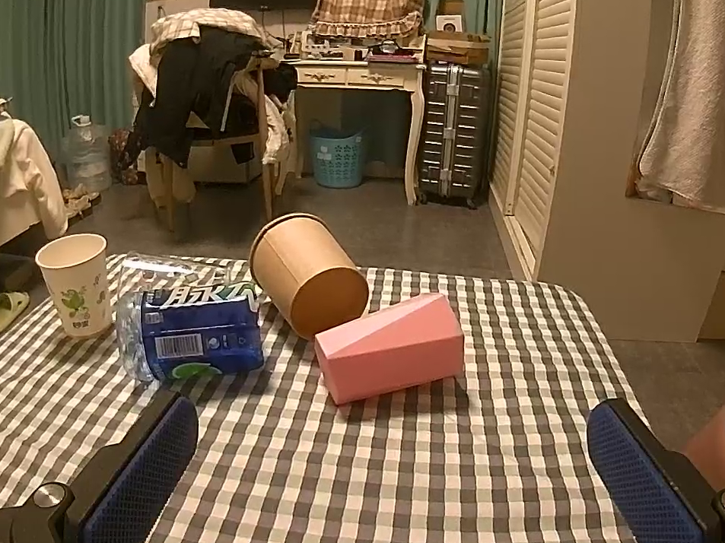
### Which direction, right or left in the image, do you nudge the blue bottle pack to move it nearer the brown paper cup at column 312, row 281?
right

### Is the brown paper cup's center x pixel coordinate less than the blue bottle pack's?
no

